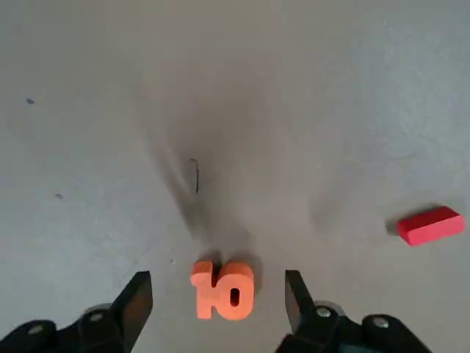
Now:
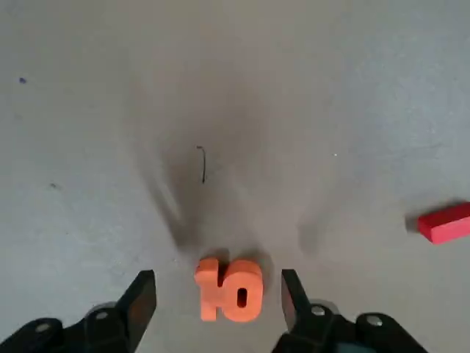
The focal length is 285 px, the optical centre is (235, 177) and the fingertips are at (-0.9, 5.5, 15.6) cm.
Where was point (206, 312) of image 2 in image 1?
[202, 311]
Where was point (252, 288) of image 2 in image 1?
[243, 288]
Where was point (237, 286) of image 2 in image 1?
[230, 287]
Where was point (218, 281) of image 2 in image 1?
[212, 282]
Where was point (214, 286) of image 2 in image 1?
[209, 287]
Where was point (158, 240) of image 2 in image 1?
[157, 243]
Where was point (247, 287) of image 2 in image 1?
[239, 287]
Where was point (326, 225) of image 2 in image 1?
[314, 228]
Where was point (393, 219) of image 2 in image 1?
[374, 223]
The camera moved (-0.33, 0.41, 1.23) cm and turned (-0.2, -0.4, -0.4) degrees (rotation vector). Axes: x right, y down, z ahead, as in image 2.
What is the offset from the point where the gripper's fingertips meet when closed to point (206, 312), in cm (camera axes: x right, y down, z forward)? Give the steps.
Match in image 1: (202, 311)
Lens distortion: small
Corrected for the turn = (202, 311) rotated by (0.2, 0.4, 0.4) degrees = (203, 309)
Disparity in x = 203 - 206 = -3 px, too small to triangulate
Depth by eye ≈ 17.1 cm
Right of the camera = (x - centre x) * depth / focal length = (206 - 235) * 17.1 / 285 = -1.7 cm
Down from the camera = (y - centre y) * depth / focal length = (312 - 177) * 17.1 / 285 = 8.1 cm
Offset = (right, down, depth) - fingertips = (-1.7, 8.1, 17.1) - (-0.9, 5.5, 15.6) = (-0.8, 2.6, 1.5) cm
Between the fingers? no
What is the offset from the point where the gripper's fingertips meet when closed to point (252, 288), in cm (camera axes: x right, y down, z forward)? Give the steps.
Match in image 1: (243, 288)
Lens distortion: small
Corrected for the turn = (243, 288) rotated by (0.2, 0.4, 0.4) degrees = (244, 287)
Disparity in x = 244 - 252 = -8 px, too small to triangulate
Depth by eye ≈ 16.3 cm
Right of the camera = (x - centre x) * depth / focal length = (252 - 235) * 16.3 / 285 = 1.0 cm
Down from the camera = (y - centre y) * depth / focal length = (288 - 177) * 16.3 / 285 = 6.3 cm
Offset = (right, down, depth) - fingertips = (1.0, 6.3, 16.3) - (-0.9, 5.5, 15.6) = (1.9, 0.8, 0.7) cm
Between the fingers? maybe
